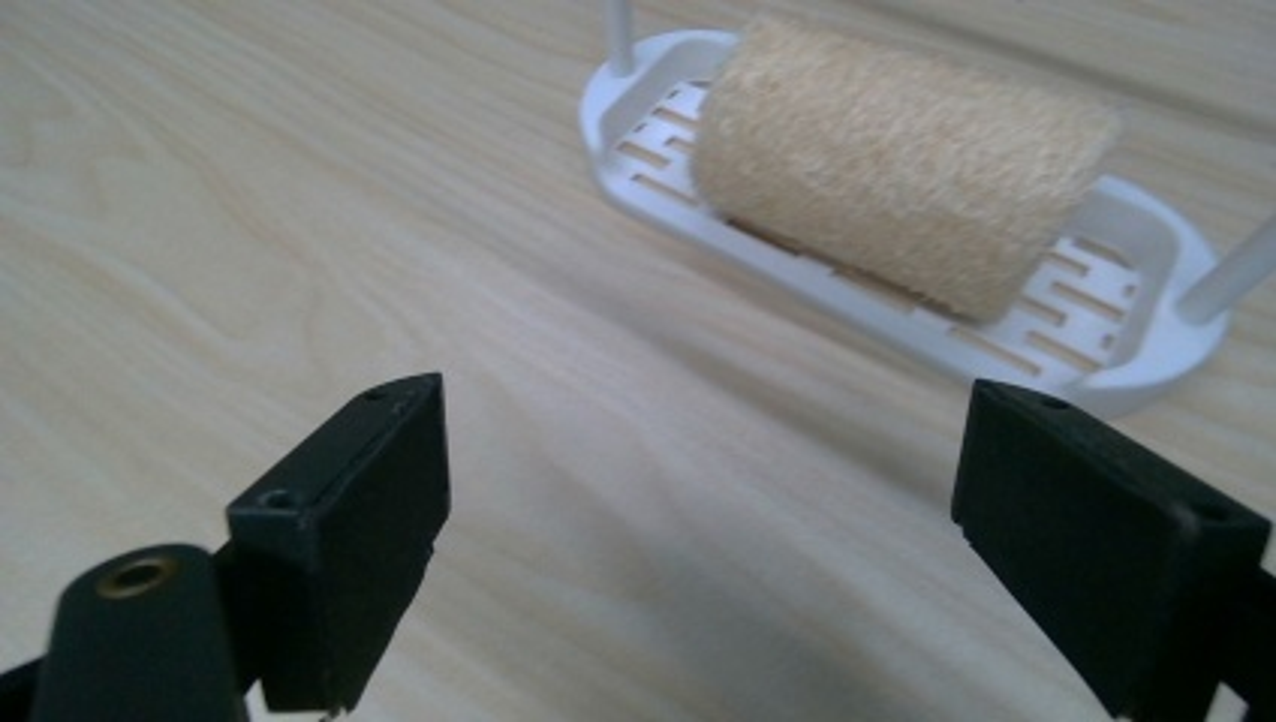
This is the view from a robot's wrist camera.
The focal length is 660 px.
Along its longest axis, the pale tan loofah roll seen at (901, 157) measures 7.7 cm.
Relative to the camera, the pale tan loofah roll seen at (901, 157) sits at a depth of 13.4 cm.
